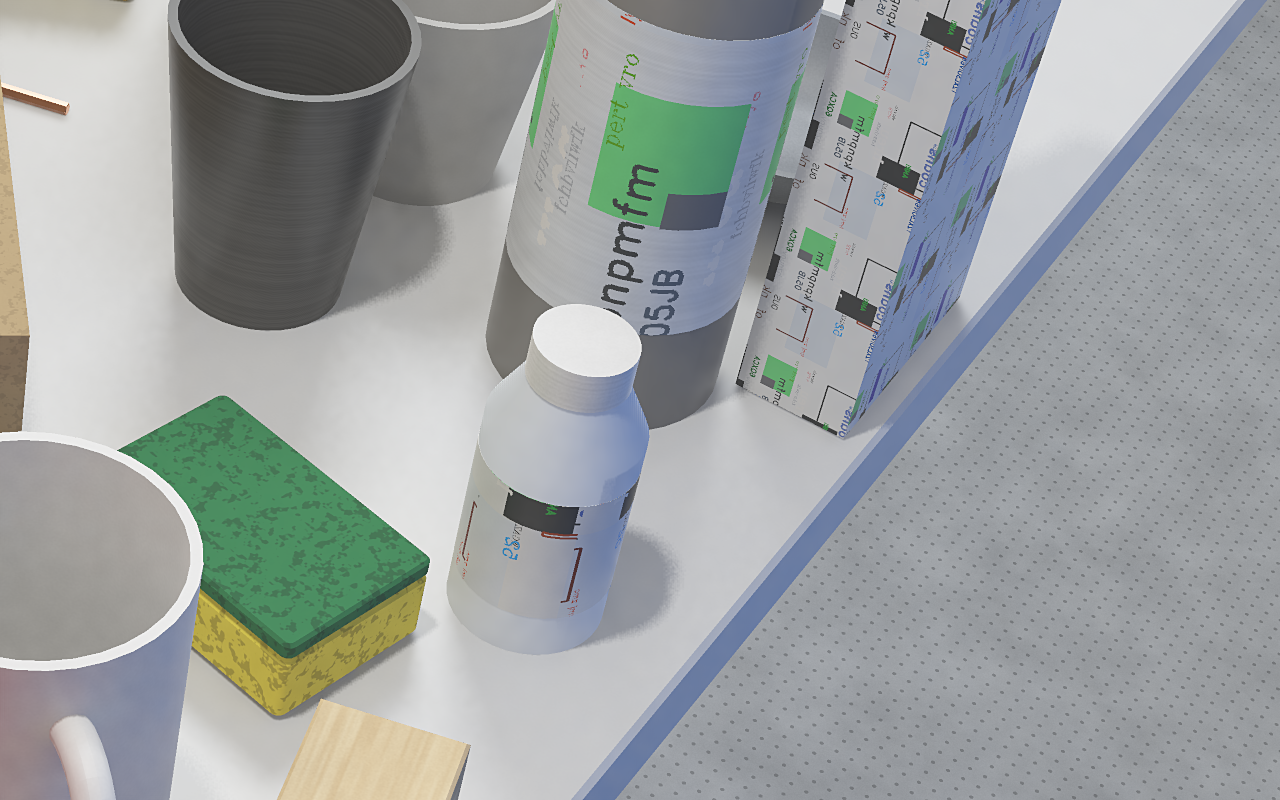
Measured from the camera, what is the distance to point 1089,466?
2.195 m

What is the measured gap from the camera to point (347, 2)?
944 mm

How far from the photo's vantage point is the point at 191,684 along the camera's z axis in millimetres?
841

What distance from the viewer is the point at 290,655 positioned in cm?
82.1

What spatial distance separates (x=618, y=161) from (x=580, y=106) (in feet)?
0.063

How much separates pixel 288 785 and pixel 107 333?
22.4 centimetres

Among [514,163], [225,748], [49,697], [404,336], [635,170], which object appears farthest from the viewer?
[514,163]

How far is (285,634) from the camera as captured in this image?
2.693 feet

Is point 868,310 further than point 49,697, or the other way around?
point 868,310

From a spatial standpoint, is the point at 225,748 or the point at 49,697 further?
the point at 225,748

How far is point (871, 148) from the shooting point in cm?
90.8

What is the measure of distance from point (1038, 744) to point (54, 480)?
4.275 feet

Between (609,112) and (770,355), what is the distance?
12.3 centimetres

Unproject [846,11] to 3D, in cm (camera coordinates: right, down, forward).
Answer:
(6.0, -11.3, 88.7)

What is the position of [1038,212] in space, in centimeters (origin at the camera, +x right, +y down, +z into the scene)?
(14.2, -6.7, 108.6)

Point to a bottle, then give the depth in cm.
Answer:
(551, 486), 83.2 cm

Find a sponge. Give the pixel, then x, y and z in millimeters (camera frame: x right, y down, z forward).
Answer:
[282, 557], at (-99, 43, 842)

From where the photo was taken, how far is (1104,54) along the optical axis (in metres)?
1.172

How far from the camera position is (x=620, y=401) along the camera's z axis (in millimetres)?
829
